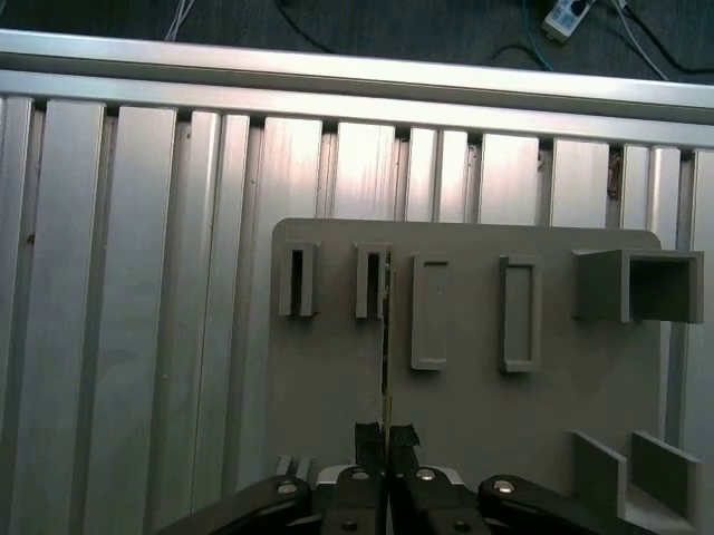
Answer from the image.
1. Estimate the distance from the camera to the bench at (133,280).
About 23.6 centimeters.
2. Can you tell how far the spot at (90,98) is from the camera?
About 23.8 centimeters.
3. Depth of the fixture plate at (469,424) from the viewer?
About 22.9 centimeters.
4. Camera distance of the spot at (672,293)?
About 20.8 centimeters.
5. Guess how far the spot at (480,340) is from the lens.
About 23.0 centimeters.
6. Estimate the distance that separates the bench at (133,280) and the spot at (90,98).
About 10.2 centimeters.
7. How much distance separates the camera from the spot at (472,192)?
About 24.1 centimeters.
